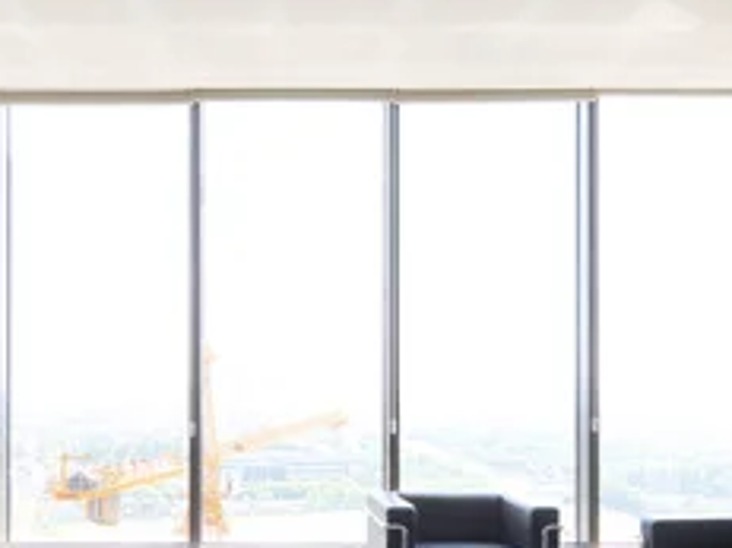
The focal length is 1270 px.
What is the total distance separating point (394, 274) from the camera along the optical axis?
8.89 metres

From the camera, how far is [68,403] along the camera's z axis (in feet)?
28.7

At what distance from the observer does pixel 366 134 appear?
9.00 metres

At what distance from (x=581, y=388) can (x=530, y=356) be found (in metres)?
0.41

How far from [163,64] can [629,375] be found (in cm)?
385

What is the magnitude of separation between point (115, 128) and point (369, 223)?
6.24ft

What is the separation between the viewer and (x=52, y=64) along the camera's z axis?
319 inches

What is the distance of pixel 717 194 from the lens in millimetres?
9115

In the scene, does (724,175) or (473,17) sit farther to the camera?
(724,175)

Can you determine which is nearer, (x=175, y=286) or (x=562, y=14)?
(x=562, y=14)

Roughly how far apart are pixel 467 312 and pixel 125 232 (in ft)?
8.07

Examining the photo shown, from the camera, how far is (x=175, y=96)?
348 inches

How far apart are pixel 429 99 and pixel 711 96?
200cm

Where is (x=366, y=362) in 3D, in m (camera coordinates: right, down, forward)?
(-0.01, 0.63, 8.90)

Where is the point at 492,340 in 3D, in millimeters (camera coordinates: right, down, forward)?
(881, 471, 8953)

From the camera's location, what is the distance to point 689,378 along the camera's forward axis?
29.6ft

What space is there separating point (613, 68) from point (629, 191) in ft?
3.33

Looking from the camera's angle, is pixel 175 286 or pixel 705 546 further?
pixel 175 286

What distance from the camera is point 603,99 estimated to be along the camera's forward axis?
29.8ft

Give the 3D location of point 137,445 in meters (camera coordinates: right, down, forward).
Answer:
(-1.60, 1.20, 8.76)

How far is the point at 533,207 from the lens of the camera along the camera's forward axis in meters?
9.05
